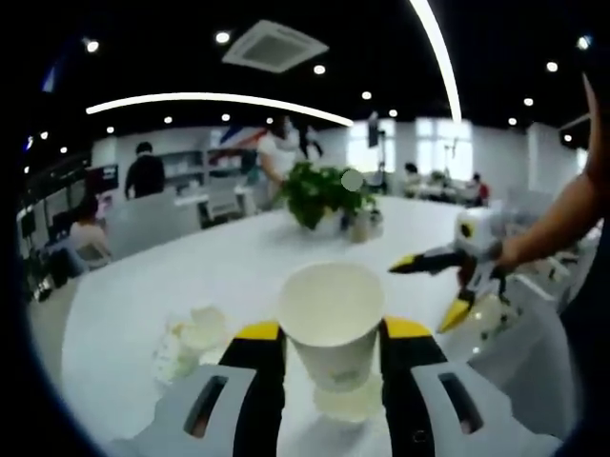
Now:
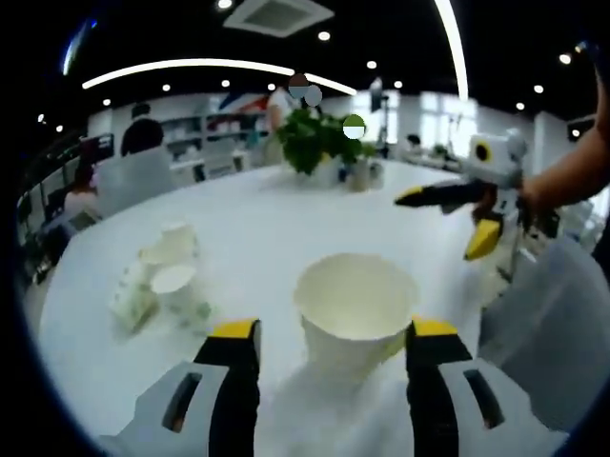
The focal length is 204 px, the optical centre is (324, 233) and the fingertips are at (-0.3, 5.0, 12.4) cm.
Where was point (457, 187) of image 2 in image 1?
[444, 255]
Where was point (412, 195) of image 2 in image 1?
[404, 265]
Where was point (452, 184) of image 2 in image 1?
[440, 252]
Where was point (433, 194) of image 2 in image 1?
[423, 262]
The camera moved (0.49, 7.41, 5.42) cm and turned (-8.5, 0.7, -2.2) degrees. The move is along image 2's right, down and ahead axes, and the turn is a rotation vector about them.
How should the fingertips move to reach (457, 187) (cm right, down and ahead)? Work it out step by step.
In image 1: (444, 255)
Lens distortion: too large to triangulate
Depth by eye: about 24.8 cm
Right of the camera: about 19.4 cm
Down from the camera: about -6.9 cm
From the fingertips = (right, down, depth) - fingertips = (19.4, -6.9, 24.8) - (-0.3, 5.0, 12.4) = (19.7, -11.9, 12.4) cm
Would the fingertips close on that exact spot? no
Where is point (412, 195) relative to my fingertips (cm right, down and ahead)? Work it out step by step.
In image 1: (404, 265)
Lens distortion: too large to triangulate
Depth by eye: about 27.4 cm
Right of the camera: about 12.7 cm
Down from the camera: about -5.6 cm
From the fingertips = (right, down, depth) - fingertips = (12.7, -5.6, 27.4) - (-0.3, 5.0, 12.4) = (13.0, -10.6, 15.0) cm
Would the fingertips close on that exact spot? no
